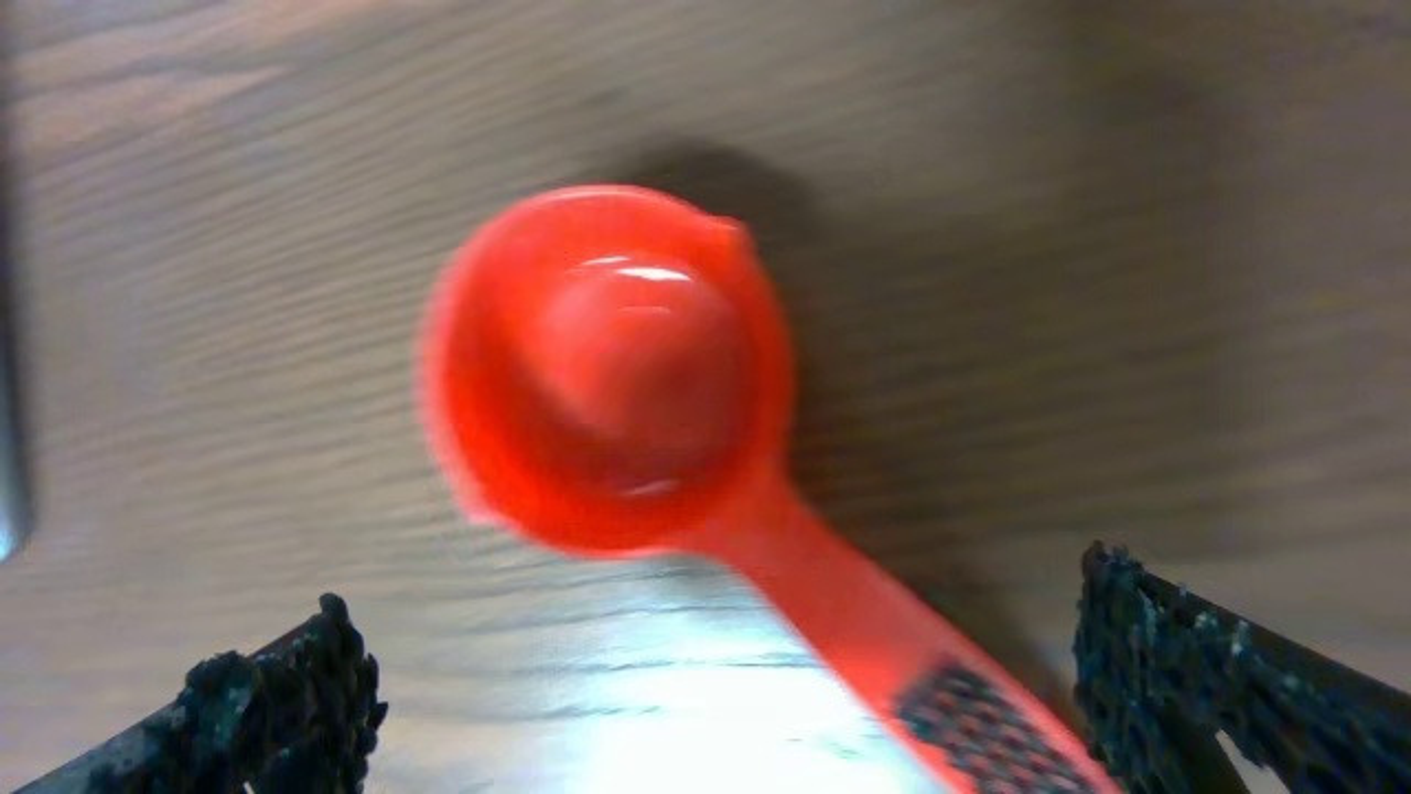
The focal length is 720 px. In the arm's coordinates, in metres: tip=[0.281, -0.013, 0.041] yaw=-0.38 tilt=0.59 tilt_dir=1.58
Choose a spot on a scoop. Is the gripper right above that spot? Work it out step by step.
Scoop: at (609, 360)
Where the gripper would land: (763, 592)
Error right in the picture ≈ -0.032 m
Error up in the picture ≈ 0.048 m
Picture right, in the arm's axes = (cos(yaw), sin(yaw)) = (cos(-0.38), sin(-0.38)) = (0.929, -0.371)
Picture up, in the arm's axes = (-sin(yaw), cos(yaw)) = (0.371, 0.929)
Move = error right × picture right + error up × picture up = -0.032 × (0.929, -0.371) + 0.048 × (0.371, 0.929) = (-0.012, 0.056) m
Target = tip + move = (0.281, -0.013) + (-0.012, 0.056) = (0.269, 0.043) m
Distance to move = √((-0.012)² + 0.056²) = 0.057 m
Lined up (within 0.02 m)? 0.057 ≥ 0.02, so no
